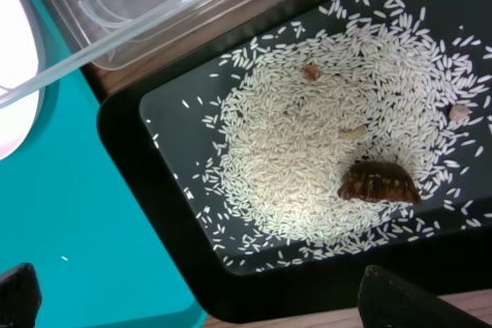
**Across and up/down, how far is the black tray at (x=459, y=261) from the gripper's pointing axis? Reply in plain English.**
To line the gripper up with the black tray at (x=459, y=261) in its own frame, it should move 6.5 inches right and 2.9 inches down.

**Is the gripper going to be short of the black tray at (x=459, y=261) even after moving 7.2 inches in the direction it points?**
No.

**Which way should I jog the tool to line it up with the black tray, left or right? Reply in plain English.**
With respect to the fingers, the black tray is located on the right.

